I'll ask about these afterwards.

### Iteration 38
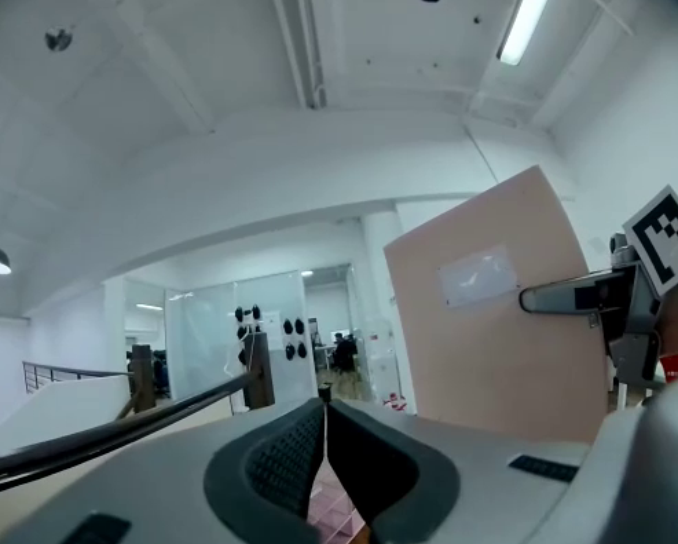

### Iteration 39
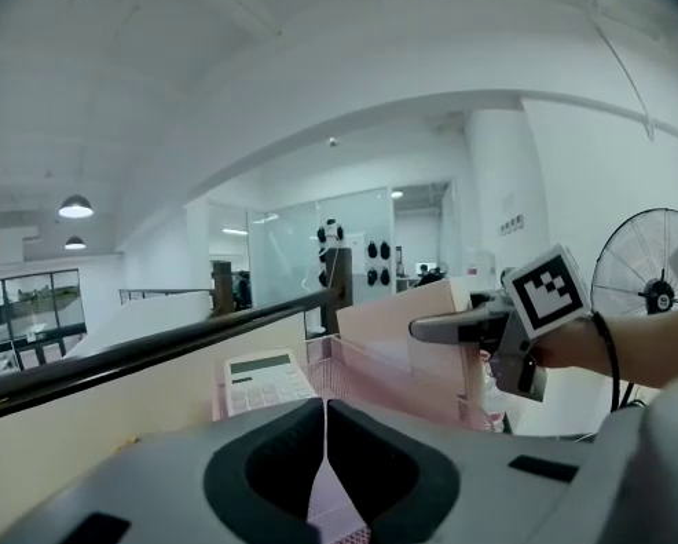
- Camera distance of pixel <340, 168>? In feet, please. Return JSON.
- {"answer_ft": 11.1}
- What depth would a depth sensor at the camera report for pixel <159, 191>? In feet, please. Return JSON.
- {"answer_ft": 7.9}
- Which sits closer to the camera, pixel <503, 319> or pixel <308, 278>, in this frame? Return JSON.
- {"answer": "pixel <503, 319>"}
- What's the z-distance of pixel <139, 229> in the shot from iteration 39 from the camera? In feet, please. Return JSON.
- {"answer_ft": 9.9}
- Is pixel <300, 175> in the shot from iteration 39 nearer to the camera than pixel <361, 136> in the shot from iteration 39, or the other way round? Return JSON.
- {"answer": "pixel <361, 136> in the shot from iteration 39"}
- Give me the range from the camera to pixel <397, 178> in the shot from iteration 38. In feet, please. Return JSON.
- {"answer_ft": 5.4}
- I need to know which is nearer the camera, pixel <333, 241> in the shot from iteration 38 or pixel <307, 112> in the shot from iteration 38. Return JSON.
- {"answer": "pixel <307, 112> in the shot from iteration 38"}
